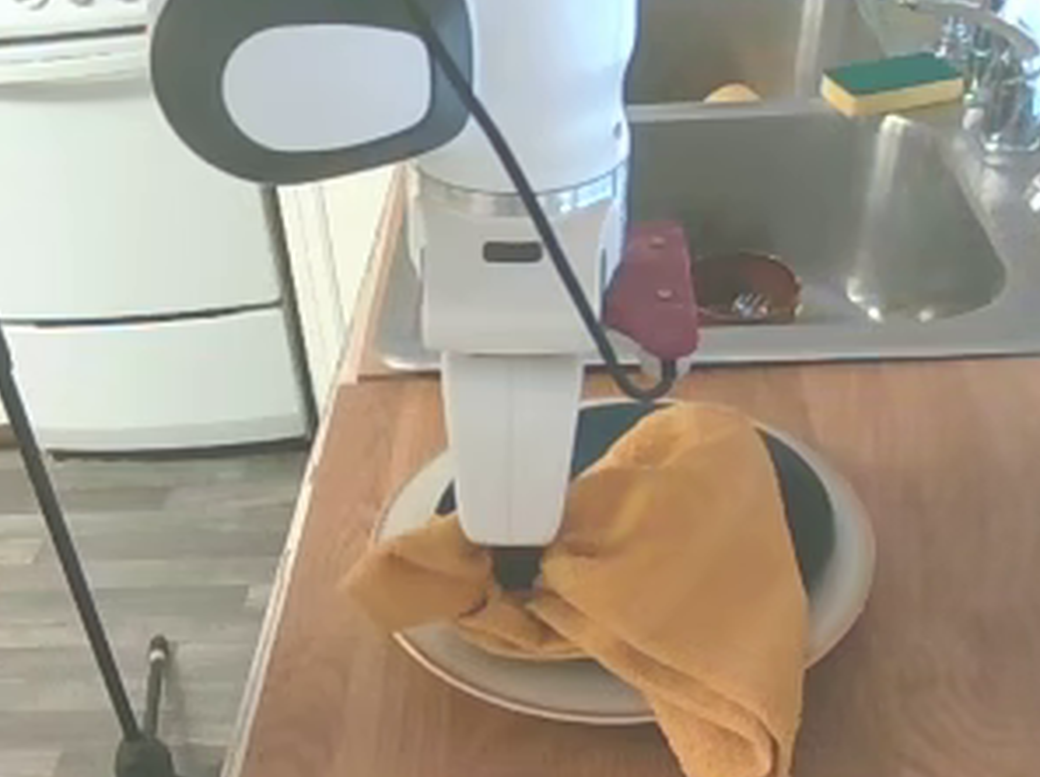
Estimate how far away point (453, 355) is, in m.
0.496
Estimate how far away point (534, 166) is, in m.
0.493
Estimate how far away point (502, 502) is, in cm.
50.4
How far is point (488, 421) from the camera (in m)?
0.491
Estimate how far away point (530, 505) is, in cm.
50.4
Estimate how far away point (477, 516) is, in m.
0.509
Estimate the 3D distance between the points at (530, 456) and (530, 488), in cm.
1.4
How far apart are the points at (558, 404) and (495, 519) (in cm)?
5.3
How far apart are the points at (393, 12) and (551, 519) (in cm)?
19.4
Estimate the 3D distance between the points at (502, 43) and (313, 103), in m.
0.069
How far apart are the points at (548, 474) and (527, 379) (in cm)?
3.7
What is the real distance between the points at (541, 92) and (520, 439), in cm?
12.4
